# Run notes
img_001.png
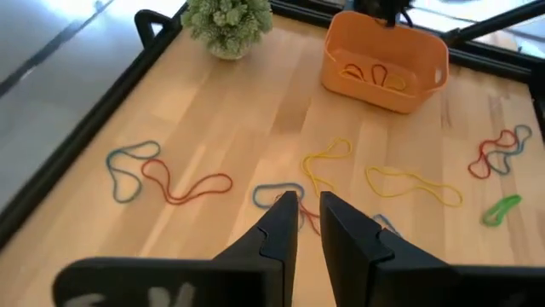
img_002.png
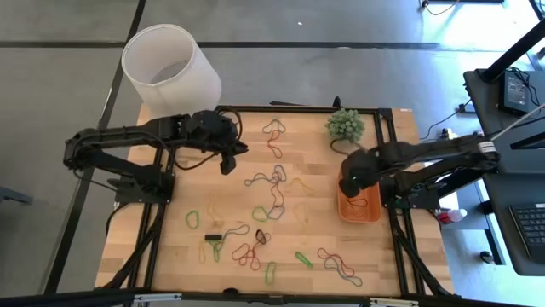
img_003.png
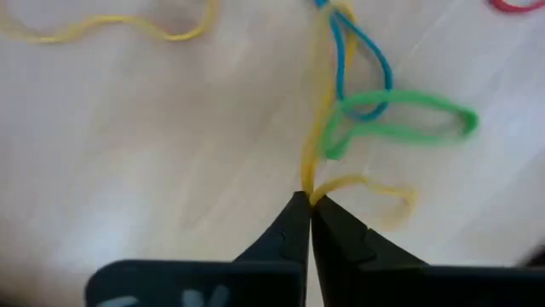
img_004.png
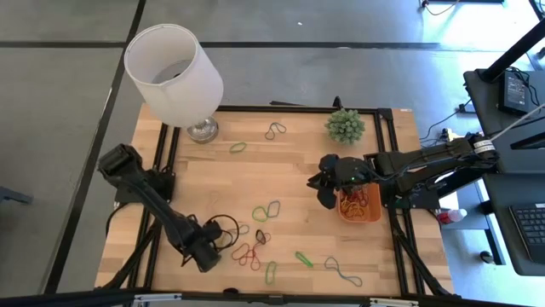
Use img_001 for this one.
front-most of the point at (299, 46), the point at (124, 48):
The point at (299, 46).
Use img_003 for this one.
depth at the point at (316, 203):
9.3 cm.
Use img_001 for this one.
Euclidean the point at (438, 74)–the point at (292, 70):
25.2 cm.
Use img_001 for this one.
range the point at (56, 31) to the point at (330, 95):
206.2 cm.
